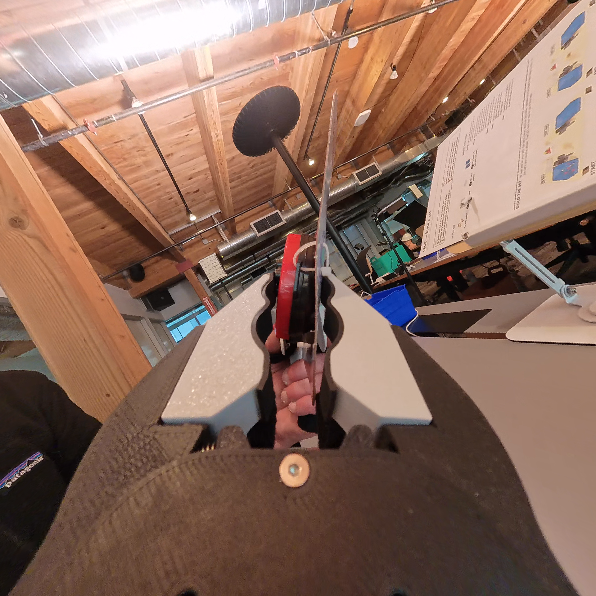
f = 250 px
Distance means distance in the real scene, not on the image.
spatial distance the spot at x=374, y=302 to the spot at x=210, y=124: 2.77 meters
depth of the spot at x=210, y=124: 2.63 meters
the spot at x=5, y=38 camera distance: 1.16 meters
camera range to the spot at x=212, y=123: 2.62 meters
